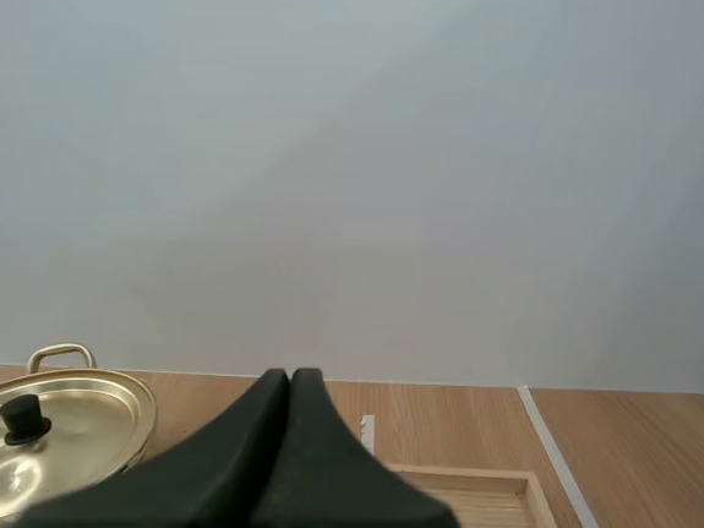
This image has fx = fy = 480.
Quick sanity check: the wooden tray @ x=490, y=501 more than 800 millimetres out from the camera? no
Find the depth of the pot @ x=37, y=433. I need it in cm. about 31.7 centimetres
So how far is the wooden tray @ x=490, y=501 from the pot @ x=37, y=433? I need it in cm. about 32.6 centimetres
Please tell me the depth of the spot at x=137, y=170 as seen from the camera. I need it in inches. about 18.0 inches
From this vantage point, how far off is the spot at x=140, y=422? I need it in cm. about 34.1 centimetres
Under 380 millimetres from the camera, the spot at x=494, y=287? no
